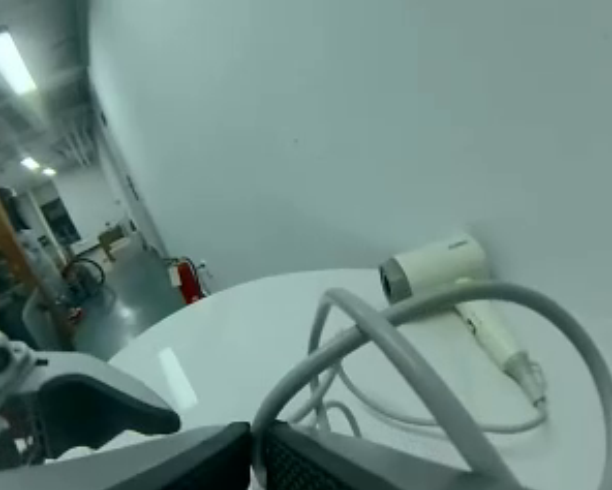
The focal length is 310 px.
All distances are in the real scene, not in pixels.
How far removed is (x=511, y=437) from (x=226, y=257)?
123.4 centimetres

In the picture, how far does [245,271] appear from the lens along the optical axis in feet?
3.931

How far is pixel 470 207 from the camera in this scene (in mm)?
361

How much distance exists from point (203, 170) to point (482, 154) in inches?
37.49

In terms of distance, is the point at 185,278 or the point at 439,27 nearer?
the point at 439,27

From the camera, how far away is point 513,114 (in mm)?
276

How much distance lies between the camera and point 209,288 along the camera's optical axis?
77.16 inches

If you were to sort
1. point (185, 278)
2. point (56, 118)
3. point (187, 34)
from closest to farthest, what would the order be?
point (187, 34), point (185, 278), point (56, 118)

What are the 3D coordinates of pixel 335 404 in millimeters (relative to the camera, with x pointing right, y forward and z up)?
(32, 279, -152)

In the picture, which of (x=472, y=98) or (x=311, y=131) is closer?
(x=472, y=98)

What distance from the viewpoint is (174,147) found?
1239 millimetres

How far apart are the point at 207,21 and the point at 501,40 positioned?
62.3cm

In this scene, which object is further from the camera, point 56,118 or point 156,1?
point 56,118

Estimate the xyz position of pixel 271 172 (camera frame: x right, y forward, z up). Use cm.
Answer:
(-7.6, 69.9, 16.6)

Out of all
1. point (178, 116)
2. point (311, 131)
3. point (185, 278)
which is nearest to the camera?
point (311, 131)

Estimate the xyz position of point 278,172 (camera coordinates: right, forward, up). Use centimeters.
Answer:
(-6.0, 67.7, 16.0)

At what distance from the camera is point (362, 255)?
566mm

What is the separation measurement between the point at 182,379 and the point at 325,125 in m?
0.438

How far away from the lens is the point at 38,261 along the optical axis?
2.278m

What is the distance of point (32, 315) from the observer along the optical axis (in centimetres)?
153.7

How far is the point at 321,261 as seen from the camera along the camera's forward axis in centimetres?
69.6

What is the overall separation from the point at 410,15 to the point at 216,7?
462mm

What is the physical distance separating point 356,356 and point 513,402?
0.541ft
